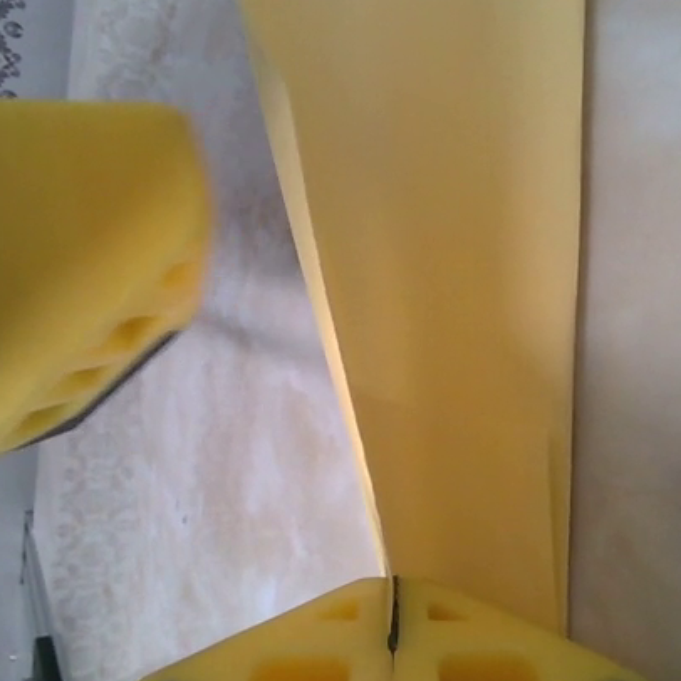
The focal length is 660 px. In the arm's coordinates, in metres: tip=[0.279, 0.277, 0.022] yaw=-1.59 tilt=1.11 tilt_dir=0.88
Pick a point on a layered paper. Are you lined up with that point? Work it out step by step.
Layered paper: pixel (443, 257)
Going straight down, the gripper lands at: (465, 603)
Error right in the picture ≈ 0.005 m (as if seen from straight overhead; perspective puts the point's pixel left of the landing spot)
Error up in the picture ≈ 0.051 m
Picture right, in the arm's axes = (cos(yaw), sin(yaw)) = (cos(-1.59), sin(-1.59)) = (-0.019, -1.000)
Picture up, in the arm's axes = (-sin(yaw), cos(yaw)) = (1.000, -0.019)
Move = error right × picture right + error up × picture up = 0.005 × (-0.019, -1.000) + 0.051 × (1.000, -0.019) = (0.051, -0.006) m
Goal = tip + move = (0.279, 0.277) + (0.051, -0.006) = (0.330, 0.271) m
Length of the move = √(0.051² + (-0.006)²) = 0.051 m
Lined up (within 0.02 m)? 0.051 ≥ 0.02, so no
